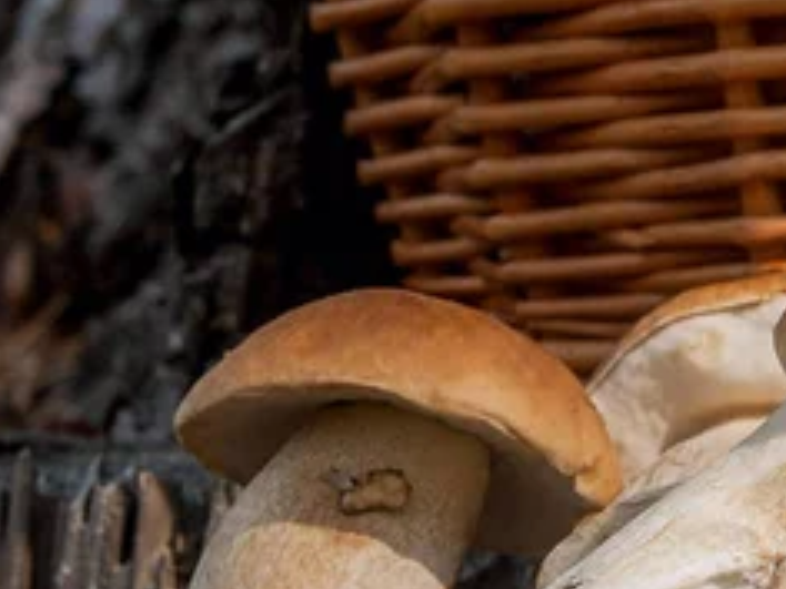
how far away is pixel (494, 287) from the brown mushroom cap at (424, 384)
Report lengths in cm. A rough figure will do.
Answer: It comes to 13 cm.
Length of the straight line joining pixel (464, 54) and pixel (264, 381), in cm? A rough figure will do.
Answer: Approximately 12 cm.
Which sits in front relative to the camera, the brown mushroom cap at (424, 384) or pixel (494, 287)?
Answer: The brown mushroom cap at (424, 384) is closer.
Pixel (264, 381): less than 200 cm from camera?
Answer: yes
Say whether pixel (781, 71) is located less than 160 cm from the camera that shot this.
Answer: yes
